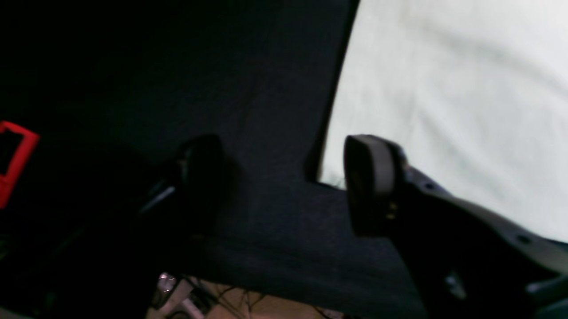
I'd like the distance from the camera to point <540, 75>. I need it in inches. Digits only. 8.4
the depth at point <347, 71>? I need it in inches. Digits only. 7.6
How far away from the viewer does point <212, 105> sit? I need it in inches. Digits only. 7.0
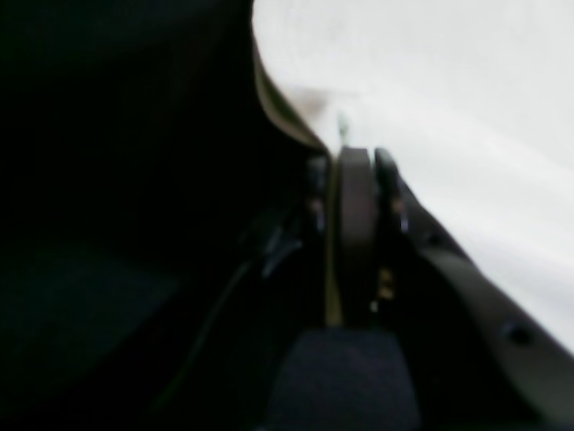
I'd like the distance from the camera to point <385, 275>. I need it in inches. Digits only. 3.9
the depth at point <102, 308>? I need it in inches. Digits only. 7.0
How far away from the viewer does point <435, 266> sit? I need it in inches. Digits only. 3.0
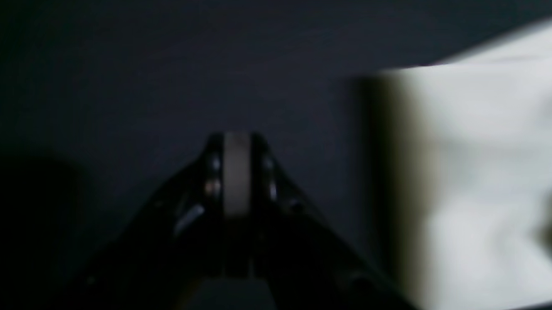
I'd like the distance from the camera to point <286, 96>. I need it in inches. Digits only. 7.5
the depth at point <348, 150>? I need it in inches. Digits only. 8.0
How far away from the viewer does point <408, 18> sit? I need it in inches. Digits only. 8.1
